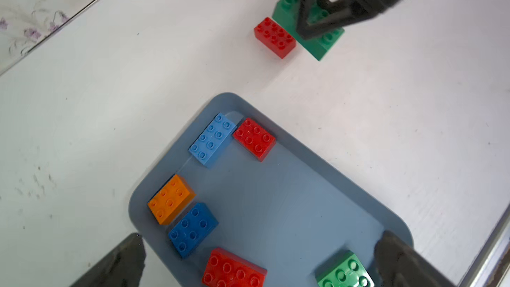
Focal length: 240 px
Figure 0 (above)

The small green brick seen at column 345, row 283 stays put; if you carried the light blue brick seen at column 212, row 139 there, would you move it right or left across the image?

right

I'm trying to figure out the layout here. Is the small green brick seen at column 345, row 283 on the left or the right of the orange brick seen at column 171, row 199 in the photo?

right

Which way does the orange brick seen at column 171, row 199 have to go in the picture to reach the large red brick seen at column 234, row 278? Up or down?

down

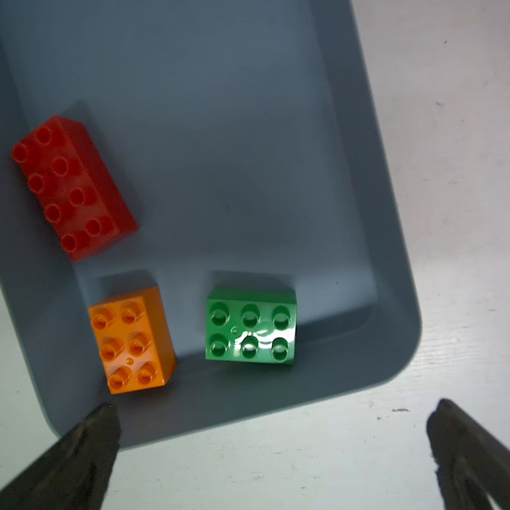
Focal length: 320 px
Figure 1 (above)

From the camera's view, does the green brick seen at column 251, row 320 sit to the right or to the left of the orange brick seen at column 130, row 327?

right

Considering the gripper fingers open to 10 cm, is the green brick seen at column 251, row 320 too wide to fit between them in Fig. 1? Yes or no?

no

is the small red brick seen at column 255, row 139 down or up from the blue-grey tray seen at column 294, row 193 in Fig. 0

up

